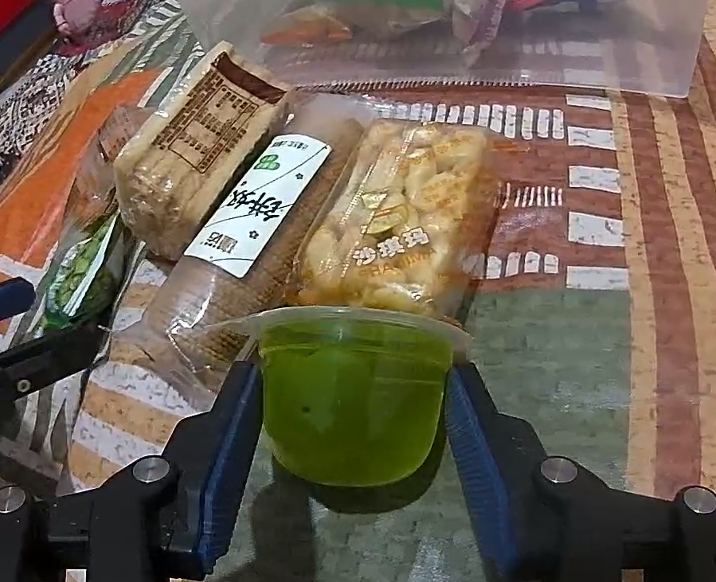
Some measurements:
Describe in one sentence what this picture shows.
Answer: A gripper's jaws are around a cup on a patterned cloth, with several wrapped snacks lying behind it.
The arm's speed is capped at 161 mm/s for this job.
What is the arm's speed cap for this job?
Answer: 161 mm/s
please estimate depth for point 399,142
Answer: 157 mm.
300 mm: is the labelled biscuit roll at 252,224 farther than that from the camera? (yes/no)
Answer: No.
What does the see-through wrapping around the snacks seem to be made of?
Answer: Clear plastic film
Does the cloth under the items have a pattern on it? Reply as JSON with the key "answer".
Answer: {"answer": "yes"}
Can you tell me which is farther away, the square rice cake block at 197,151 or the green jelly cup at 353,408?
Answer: The square rice cake block.
